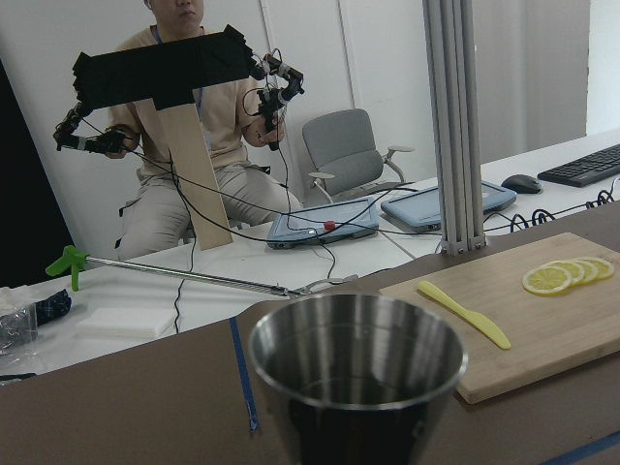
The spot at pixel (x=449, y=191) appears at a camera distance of 0.7 meters.
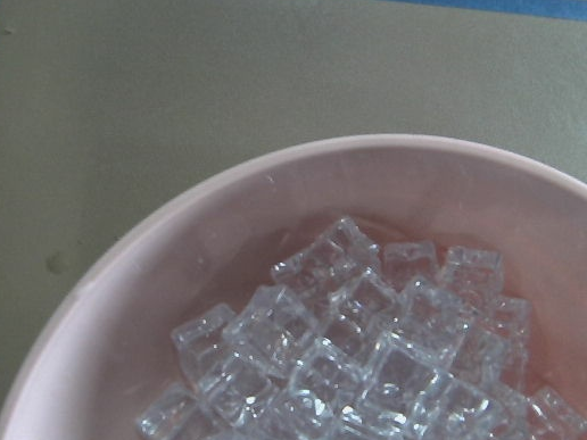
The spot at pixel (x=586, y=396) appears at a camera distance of 0.2 meters.
